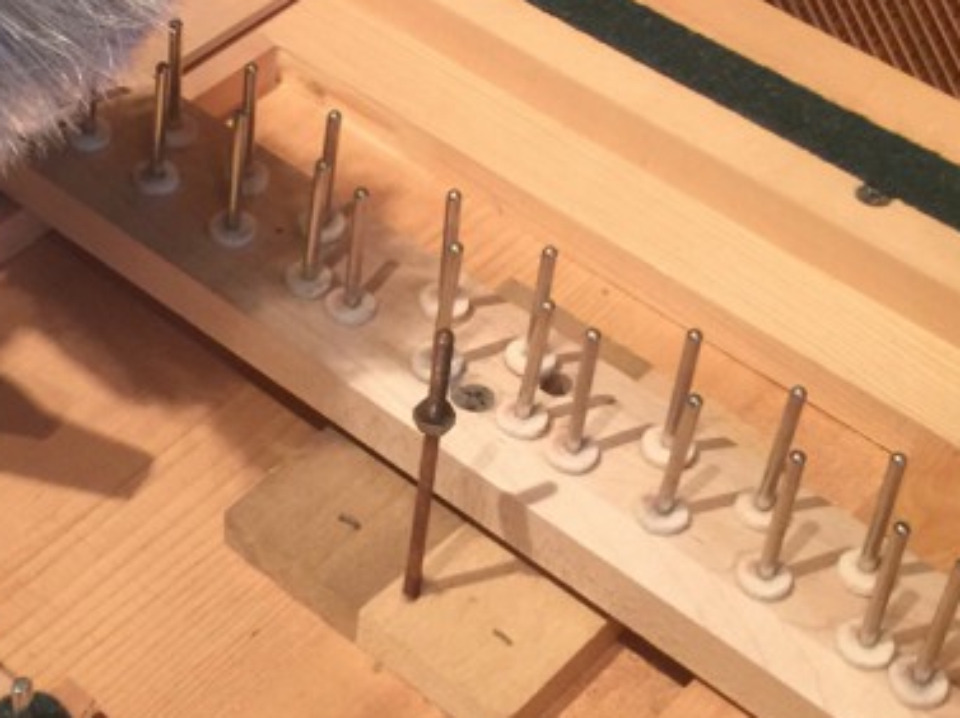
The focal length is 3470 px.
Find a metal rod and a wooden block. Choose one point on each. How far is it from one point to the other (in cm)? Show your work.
Metal rod: pixel (429, 451), depth ≈ 80.2 cm
Wooden block: pixel (487, 637), depth ≈ 81.5 cm
Difference in the image plane ≈ 4.7 cm
Depth difference = 81.5 - 80.2 = 1.3 cm
Straight-line distance = √(difference in the image plane² + depth difference²) = √(4.7² + 1.3²) = 4.9 cm
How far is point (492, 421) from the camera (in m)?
0.845
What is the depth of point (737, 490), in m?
0.834
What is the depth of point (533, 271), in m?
0.916
